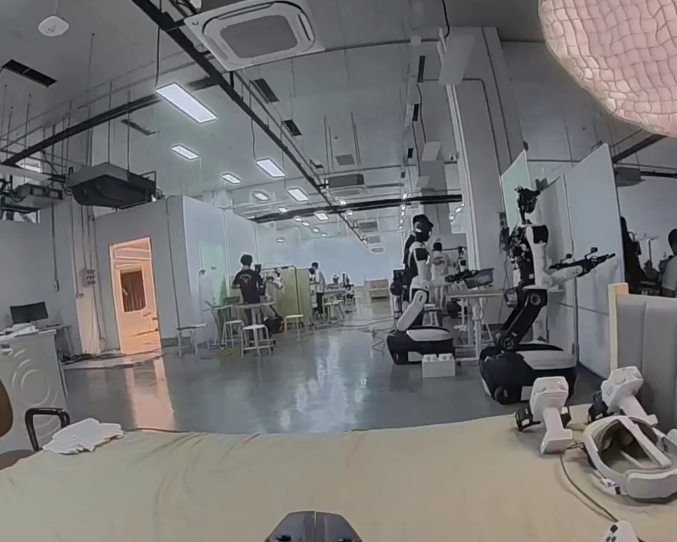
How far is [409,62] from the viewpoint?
264.04 inches

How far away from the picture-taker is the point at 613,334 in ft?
3.581

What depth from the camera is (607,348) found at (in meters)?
2.592

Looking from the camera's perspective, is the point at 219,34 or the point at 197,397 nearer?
the point at 219,34

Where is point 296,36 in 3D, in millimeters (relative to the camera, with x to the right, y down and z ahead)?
(-361, -2200, 3354)

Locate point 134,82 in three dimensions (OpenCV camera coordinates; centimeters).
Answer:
(-342.3, -341.3, 593.9)

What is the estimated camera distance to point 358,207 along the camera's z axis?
7771mm

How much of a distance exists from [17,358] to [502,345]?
3440mm

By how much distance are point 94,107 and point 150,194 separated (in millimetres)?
2096

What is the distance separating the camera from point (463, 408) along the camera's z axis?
262.5 centimetres

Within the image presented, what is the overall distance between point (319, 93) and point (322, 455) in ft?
25.932

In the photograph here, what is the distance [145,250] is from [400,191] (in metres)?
5.194

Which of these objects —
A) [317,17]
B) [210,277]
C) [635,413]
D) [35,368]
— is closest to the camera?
[635,413]

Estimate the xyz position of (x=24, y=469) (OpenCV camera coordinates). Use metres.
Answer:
(-0.997, 0.580, 0.884)

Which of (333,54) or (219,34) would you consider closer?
(219,34)

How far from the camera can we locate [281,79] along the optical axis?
23.723 ft

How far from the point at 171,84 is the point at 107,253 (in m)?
4.604

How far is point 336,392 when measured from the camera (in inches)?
138.00

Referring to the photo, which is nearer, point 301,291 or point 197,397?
point 197,397

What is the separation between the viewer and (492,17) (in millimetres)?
5525

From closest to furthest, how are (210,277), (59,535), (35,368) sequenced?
1. (59,535)
2. (35,368)
3. (210,277)

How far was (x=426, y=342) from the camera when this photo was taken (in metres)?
4.005

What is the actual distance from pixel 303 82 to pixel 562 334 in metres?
6.426
